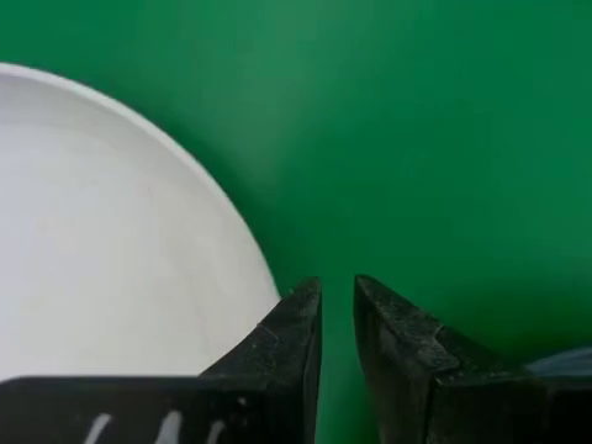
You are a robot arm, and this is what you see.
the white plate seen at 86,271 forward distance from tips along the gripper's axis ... 4.0 cm
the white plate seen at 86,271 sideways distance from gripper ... 9.2 cm left
